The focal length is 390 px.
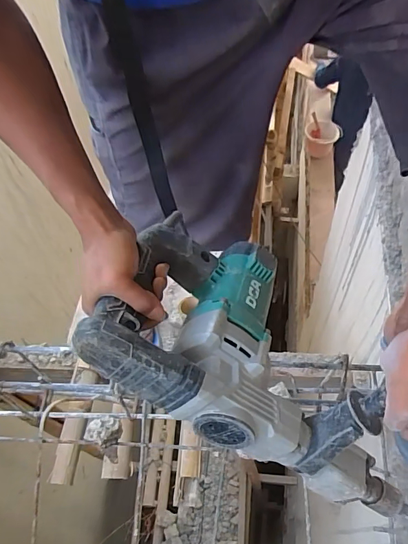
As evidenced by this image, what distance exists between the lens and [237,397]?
1.246 feet

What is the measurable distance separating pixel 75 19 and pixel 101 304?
32.7 cm

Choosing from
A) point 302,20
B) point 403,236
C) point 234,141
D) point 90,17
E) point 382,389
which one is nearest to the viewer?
point 382,389

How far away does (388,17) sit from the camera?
0.388 metres

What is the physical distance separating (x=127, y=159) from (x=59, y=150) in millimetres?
241

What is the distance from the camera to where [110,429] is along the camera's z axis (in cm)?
72.0

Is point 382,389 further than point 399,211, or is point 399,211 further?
point 399,211

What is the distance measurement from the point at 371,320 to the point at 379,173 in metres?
0.396

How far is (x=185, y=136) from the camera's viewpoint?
1.850 feet

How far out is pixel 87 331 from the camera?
350 millimetres

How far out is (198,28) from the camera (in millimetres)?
478

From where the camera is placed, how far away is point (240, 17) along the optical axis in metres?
0.455

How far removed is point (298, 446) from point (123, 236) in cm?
27.9

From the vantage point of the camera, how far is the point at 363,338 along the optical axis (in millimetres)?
1094

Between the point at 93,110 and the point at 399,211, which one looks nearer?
the point at 93,110

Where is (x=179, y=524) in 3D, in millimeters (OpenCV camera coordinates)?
(-155, 1586, 2176)

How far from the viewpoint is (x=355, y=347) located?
117.2 centimetres

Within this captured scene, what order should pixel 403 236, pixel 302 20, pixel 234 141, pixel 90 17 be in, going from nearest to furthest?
pixel 302 20 < pixel 90 17 < pixel 234 141 < pixel 403 236

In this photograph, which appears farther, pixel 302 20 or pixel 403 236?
pixel 403 236

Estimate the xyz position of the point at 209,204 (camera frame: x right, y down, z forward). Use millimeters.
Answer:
(14, -90, 656)

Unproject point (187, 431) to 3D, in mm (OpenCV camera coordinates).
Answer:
(-40, 411, 939)

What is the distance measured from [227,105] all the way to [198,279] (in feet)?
0.687

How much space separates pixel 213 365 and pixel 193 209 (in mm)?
327
